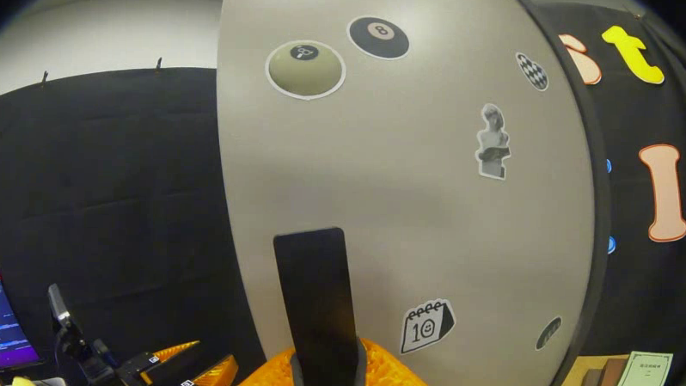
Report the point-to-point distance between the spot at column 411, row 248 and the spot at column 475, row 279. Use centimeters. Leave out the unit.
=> 5.8
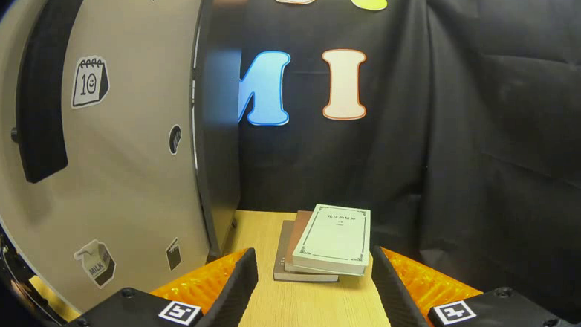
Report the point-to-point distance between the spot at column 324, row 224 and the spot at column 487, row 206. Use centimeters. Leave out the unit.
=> 53.4
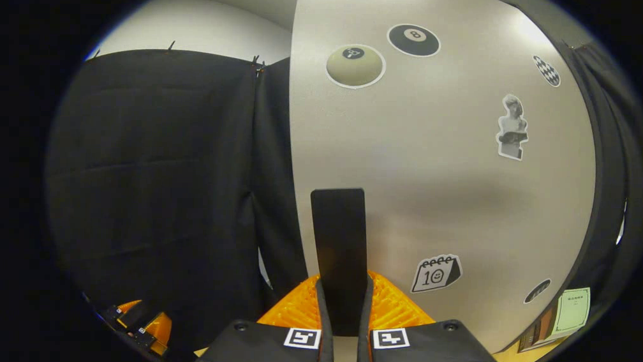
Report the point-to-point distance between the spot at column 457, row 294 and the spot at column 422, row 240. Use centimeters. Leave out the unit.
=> 8.2
